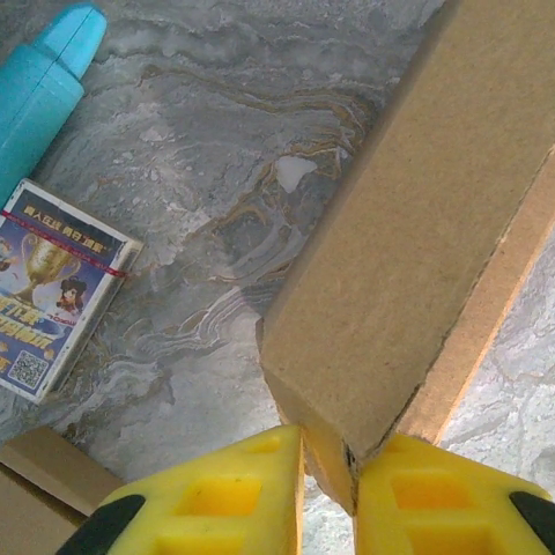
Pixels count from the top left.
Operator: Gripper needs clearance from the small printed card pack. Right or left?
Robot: Right.
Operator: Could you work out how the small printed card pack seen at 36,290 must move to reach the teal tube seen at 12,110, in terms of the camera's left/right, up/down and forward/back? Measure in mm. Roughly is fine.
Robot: Left by 6 millimetres, up by 81 millimetres and back by 8 millimetres.
